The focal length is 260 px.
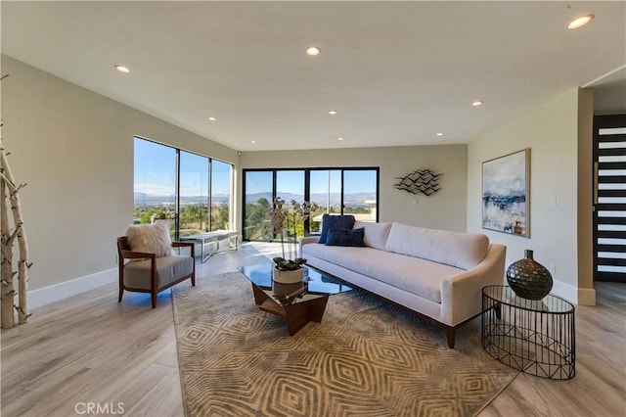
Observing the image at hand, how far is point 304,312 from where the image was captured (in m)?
2.48

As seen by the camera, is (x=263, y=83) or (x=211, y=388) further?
(x=263, y=83)

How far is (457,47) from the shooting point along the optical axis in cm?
228

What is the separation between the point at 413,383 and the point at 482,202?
4.65 m

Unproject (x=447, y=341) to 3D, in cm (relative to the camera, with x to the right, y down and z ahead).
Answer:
(112, 110, 217)

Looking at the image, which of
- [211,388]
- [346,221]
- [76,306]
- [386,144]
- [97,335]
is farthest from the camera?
[386,144]

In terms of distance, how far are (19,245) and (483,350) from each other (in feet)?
14.1

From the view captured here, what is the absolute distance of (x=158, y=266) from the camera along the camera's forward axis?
2982mm

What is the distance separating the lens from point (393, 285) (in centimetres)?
263

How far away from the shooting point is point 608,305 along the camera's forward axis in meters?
2.99

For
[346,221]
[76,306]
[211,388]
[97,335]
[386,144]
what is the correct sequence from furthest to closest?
[386,144] > [346,221] > [76,306] > [97,335] > [211,388]

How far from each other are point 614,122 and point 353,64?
409 cm

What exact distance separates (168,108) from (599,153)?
6.33 meters

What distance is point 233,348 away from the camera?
82.1 inches

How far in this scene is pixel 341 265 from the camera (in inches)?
138

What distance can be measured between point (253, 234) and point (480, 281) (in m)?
6.03

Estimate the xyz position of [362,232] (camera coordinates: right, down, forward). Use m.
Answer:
(0.78, 0.38, 4.10)

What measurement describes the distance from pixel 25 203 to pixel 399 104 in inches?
179

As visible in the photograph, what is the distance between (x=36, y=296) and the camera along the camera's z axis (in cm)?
280

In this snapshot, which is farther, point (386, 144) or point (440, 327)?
point (386, 144)

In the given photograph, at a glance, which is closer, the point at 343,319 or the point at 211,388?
the point at 211,388

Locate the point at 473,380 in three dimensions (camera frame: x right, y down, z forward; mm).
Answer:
(1071, 1143, 1736)

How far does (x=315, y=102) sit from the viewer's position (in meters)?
3.58
